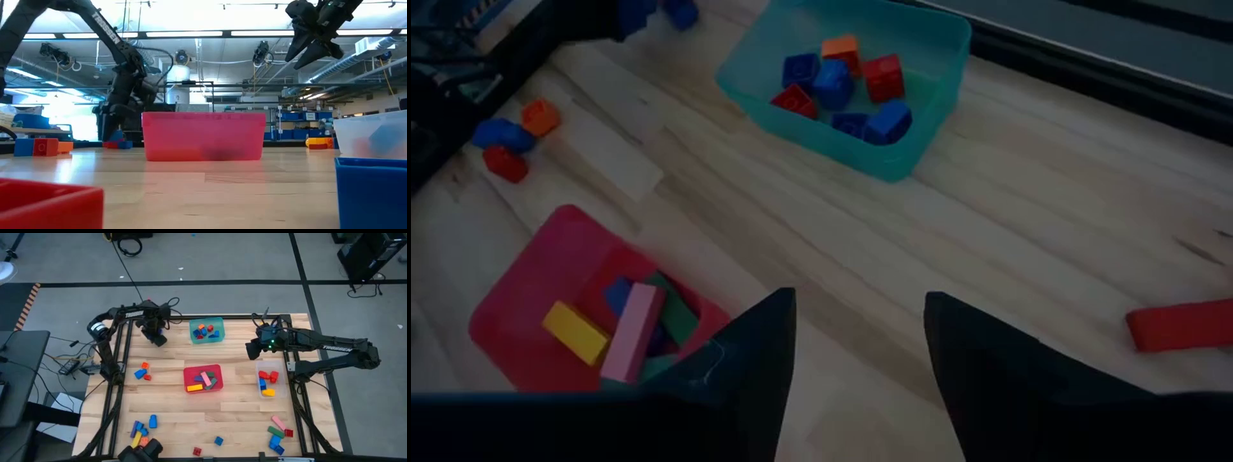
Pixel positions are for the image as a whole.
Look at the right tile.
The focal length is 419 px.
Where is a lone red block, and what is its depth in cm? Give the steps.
Pixel: (1182, 323)
Endpoints: (1178, 304), (1183, 349)
Apparent size = sqrt((1183 - 1178)**2 + (349 - 304)**2) = 45 px
Physical size ~ 2.6 cm
Distance from the camera = focal length * physical size / apparent size = 419 * 2.6 / 45 = 24.2 cm
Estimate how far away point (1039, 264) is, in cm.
29.3
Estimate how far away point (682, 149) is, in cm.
42.6
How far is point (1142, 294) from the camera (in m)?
0.268
